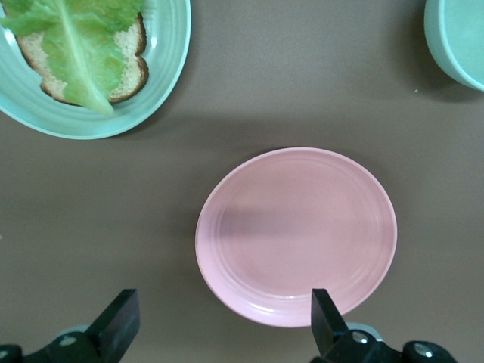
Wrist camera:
Input: With a reach of 0.2 m from the fingertips, would the gripper be unable to touch the pale green plate near 24,102 without moving the arm? Return JSON.
Output: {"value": true}
Input: What's the sideways direction that gets the gripper in line with the pink plate near 299,221? Return JSON.
Output: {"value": "right"}
Input: In the camera image, is the pale green plate near 24,102 up or down from the pink plate near 299,221? Return JSON.
Output: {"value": "up"}
